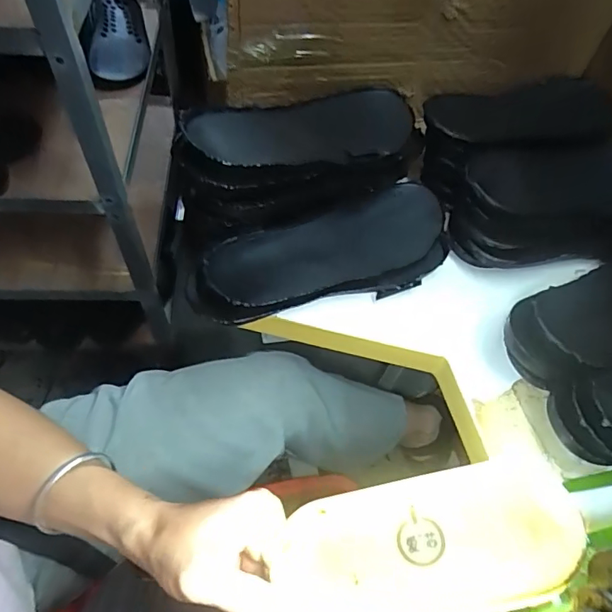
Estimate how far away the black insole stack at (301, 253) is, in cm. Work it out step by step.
Opposite edges: (190, 304), (443, 221)
Physical span ~ 28.3 cm
Span in pixels = sqrt((443 - 190)**2 + (304 - 221)**2) = 266 px
Focal length ~ 480 px
Distance from the camera = focal length * physical span / span in pixels = 480 * 28.3 / 266 = 51.1 cm
